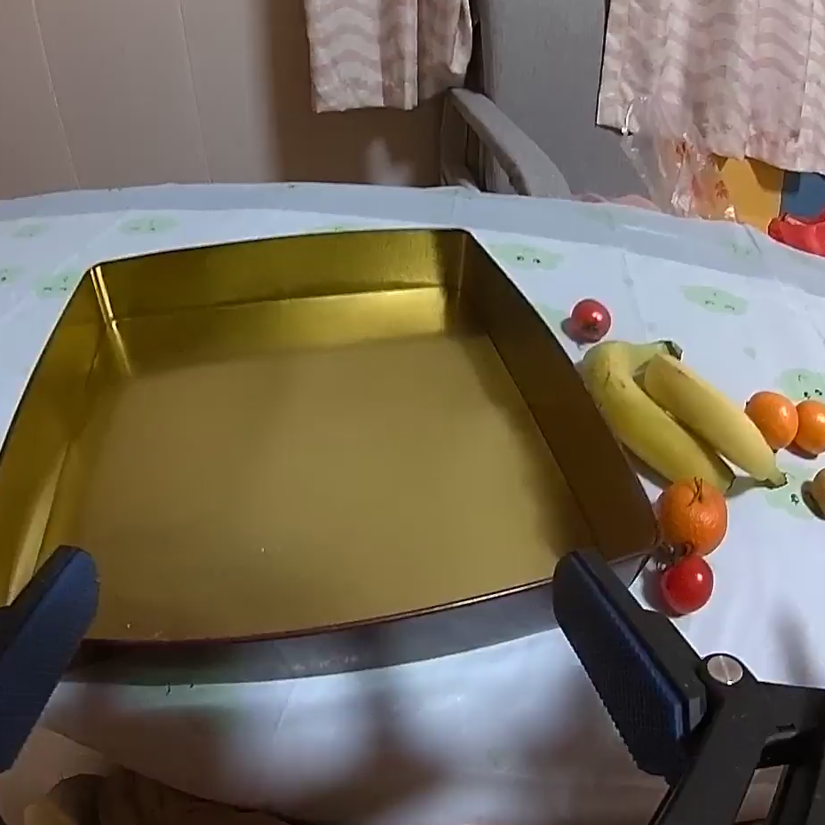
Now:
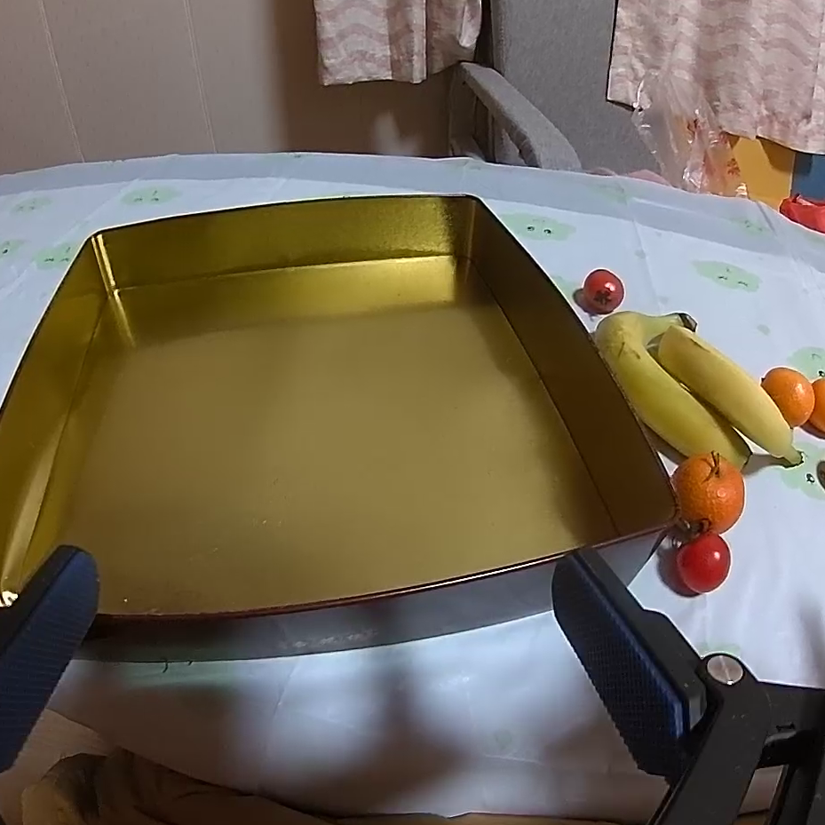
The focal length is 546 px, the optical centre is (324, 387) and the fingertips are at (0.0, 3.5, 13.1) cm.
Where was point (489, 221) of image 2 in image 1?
[478, 254]
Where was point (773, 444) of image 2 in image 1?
[756, 467]
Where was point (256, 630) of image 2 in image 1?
[256, 653]
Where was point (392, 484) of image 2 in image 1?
[385, 513]
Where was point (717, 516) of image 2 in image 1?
[700, 539]
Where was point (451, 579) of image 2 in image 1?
[445, 604]
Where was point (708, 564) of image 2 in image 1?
[691, 585]
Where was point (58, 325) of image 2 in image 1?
[59, 355]
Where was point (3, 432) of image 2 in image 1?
[8, 461]
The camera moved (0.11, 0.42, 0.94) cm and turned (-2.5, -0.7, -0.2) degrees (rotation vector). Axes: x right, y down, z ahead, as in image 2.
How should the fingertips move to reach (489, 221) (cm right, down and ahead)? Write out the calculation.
Match in image 1: (478, 254)
Lens distortion: small
Without the rotation = (478, 254) rotated by (2.5, 0.7, 0.2) degrees = (488, 229)
Disparity in y = 229 - 221 = 8 px, too small to triangulate
Depth by eye ≈ 33.0 cm
Right of the camera ≈ 10.7 cm
Down from the camera ≈ -10.8 cm
From the fingertips = (right, down, depth) - fingertips = (10.7, -10.8, 33.0) - (0.0, 3.5, 13.1) = (10.7, -14.3, 19.9) cm
Between the fingers? no
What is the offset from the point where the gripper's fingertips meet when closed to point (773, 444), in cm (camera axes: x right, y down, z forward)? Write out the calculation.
Match in image 1: (756, 467)
Lens distortion: too large to triangulate
Depth by eye ≈ 20.5 cm
Right of the camera ≈ 22.8 cm
Down from the camera ≈ 2.9 cm
From the fingertips = (right, down, depth) - fingertips = (22.8, 2.9, 20.5) - (0.0, 3.5, 13.1) = (22.8, -0.6, 7.4) cm
Between the fingers? no
